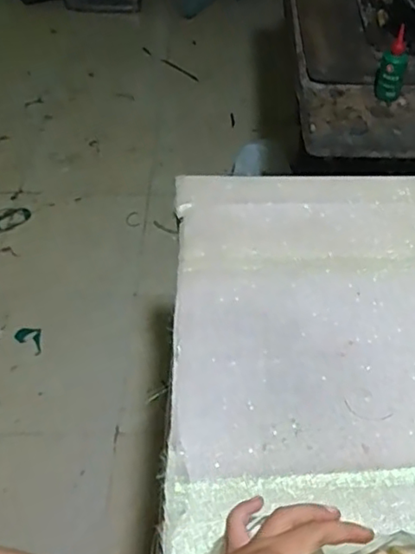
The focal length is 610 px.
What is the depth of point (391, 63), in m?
0.960
